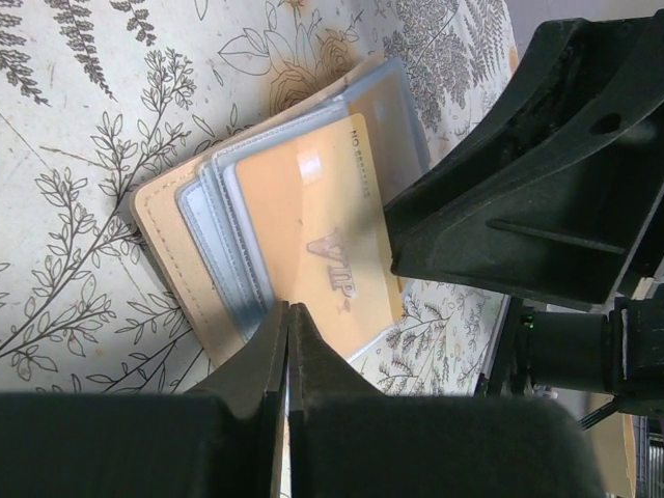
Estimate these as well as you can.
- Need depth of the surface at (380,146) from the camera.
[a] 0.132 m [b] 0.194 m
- [b] 0.194 m
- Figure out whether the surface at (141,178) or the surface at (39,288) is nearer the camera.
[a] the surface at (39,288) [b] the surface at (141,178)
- [a] the surface at (39,288)
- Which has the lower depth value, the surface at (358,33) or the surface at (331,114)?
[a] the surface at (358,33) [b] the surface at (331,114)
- [b] the surface at (331,114)
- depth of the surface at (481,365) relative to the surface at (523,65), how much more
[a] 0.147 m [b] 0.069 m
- [a] 0.147 m
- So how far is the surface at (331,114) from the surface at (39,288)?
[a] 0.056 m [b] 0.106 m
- [b] 0.106 m
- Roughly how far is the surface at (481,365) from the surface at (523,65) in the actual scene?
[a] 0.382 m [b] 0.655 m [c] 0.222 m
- [c] 0.222 m
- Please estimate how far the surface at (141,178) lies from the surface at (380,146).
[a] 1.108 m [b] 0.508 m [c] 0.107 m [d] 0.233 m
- [c] 0.107 m
